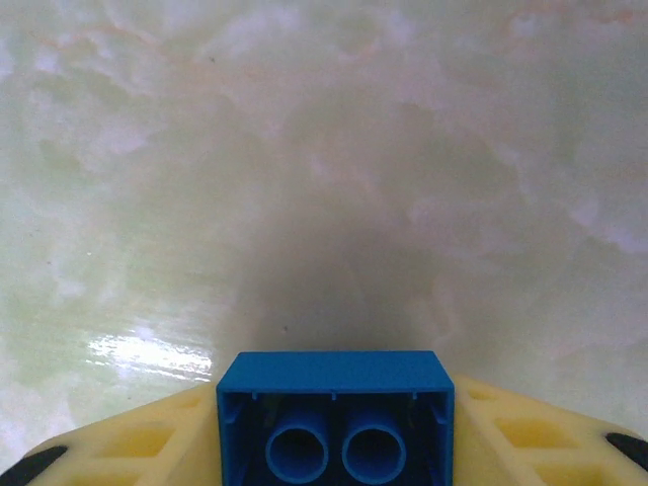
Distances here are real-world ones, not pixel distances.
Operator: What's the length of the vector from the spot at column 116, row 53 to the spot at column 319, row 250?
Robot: 7.5cm.
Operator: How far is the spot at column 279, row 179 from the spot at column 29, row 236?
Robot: 7.2cm.
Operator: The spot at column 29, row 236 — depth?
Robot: 10.8cm.
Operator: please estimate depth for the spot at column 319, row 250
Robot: 10.6cm.
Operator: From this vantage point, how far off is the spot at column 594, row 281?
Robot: 10.4cm.
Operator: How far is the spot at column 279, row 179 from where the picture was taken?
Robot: 10.5cm.
